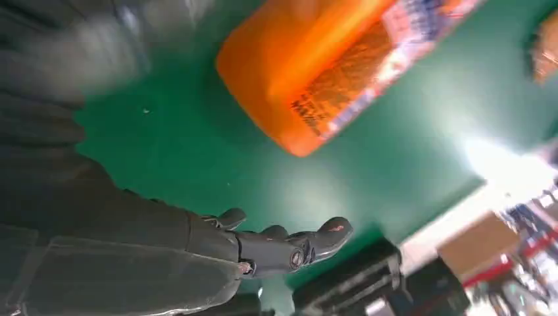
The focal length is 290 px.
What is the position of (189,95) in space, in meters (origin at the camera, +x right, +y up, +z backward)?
(-0.062, 0.044, -0.196)

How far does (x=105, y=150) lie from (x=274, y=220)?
224 millimetres

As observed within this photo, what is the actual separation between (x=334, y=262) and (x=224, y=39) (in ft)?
1.736

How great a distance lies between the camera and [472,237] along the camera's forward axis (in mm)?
924

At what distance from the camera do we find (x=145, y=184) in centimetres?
23.9

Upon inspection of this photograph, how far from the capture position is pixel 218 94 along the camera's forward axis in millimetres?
205

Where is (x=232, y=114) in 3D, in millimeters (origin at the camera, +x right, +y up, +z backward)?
(-37, 36, -224)

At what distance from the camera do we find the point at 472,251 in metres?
0.917

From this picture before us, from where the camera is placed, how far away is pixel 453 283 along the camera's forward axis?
1.507m

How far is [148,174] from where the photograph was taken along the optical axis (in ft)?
0.763

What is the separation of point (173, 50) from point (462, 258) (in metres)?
1.083

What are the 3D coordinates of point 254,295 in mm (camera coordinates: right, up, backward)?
(-41, -223, -463)

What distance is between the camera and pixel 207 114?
21.4 cm

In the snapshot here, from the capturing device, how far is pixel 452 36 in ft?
0.853

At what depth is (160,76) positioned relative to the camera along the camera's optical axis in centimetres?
17.8
